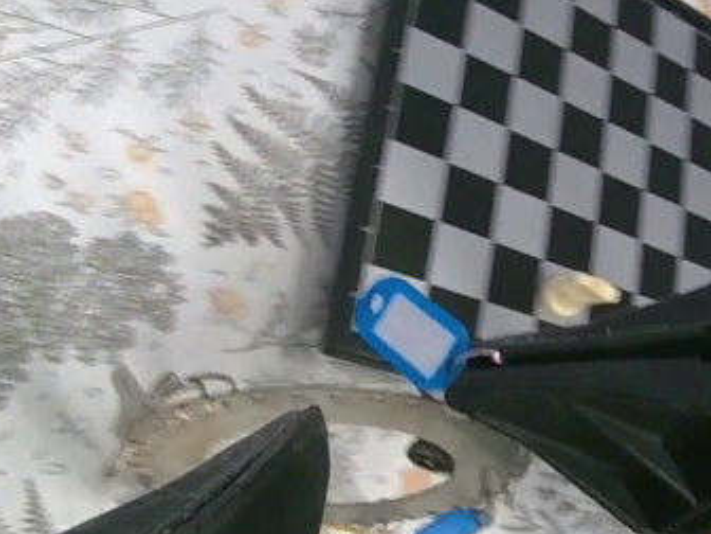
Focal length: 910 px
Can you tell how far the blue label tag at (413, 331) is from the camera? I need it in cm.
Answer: 27.1
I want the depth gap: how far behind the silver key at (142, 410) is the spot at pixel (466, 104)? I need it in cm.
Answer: 9.5
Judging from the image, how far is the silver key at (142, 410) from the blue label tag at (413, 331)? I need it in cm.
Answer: 19.6
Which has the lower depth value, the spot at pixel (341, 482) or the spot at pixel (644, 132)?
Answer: spot at pixel (341, 482)
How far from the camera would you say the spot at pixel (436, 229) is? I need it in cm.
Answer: 49.6
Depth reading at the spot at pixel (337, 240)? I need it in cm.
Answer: 49.2
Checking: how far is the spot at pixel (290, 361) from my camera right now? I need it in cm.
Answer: 46.6
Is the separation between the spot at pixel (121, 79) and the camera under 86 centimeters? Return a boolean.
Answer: True
